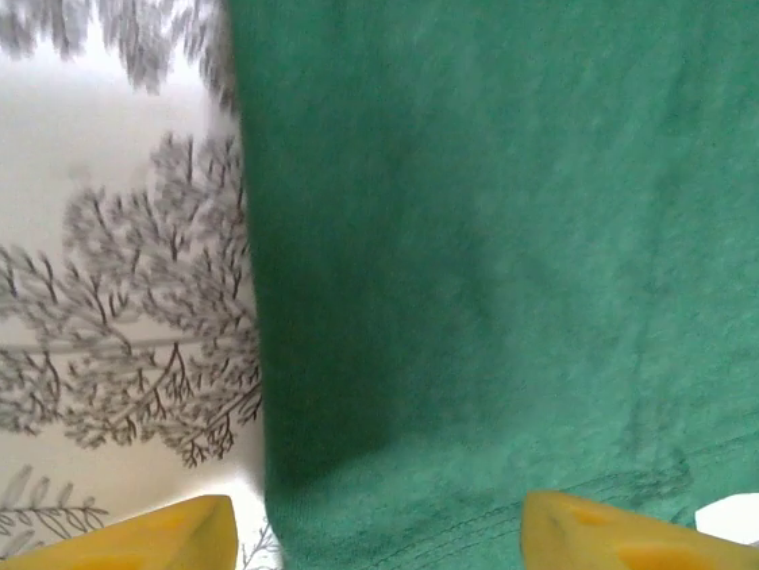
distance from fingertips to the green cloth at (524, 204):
6.7 cm
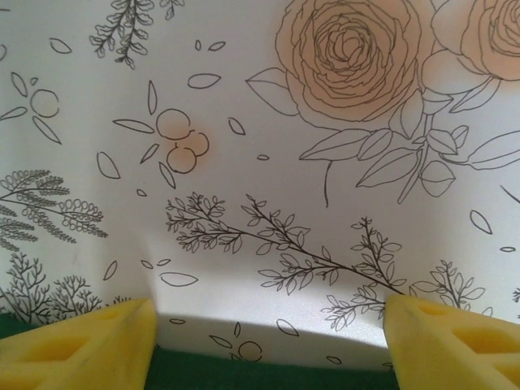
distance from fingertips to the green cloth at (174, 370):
3.5 cm
